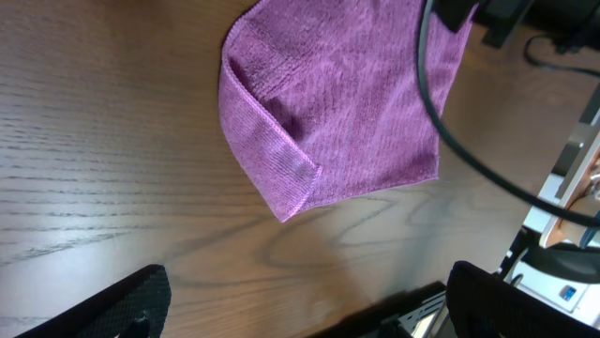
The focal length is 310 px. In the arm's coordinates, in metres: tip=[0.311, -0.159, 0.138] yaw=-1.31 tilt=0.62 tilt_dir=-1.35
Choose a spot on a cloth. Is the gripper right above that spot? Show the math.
Cloth: pixel (330, 131)
Going straight down, the gripper lands at: (172, 133)
Error right in the picture ≈ 0.133 m
Error up in the picture ≈ -0.024 m
Picture right, in the arm's axes = (cos(yaw), sin(yaw)) = (cos(-1.31), sin(-1.31)) = (0.258, -0.966)
Picture up, in the arm's axes = (-sin(yaw), cos(yaw)) = (0.966, 0.258)
Move = error right · picture right + error up · picture up = 0.133 · (0.258, -0.966) + (-0.024) · (0.966, 0.258) = (0.011, -0.135) m
New position = tip + move = (0.311, -0.159) + (0.011, -0.135) = (0.322, -0.294) m
Distance to move = √(0.011² + (-0.135)²) = 0.135 m
Lined up (within 0.02 m)? 0.135 ≥ 0.02, so no
